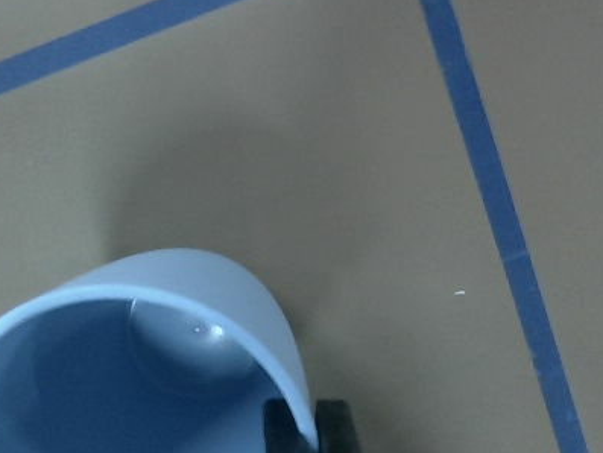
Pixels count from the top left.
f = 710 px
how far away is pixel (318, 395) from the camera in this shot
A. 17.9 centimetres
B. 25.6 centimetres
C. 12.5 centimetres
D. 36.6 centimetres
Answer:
B.
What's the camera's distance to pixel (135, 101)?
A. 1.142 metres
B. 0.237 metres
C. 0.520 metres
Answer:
B.
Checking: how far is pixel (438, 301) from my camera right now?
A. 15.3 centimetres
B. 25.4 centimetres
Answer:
B.
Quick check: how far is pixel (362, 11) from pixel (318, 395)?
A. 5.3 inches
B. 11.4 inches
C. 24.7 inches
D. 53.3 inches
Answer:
A.
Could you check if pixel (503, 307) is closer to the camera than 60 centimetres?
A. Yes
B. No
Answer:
A.
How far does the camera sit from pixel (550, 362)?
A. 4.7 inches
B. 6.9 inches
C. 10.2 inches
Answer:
C.
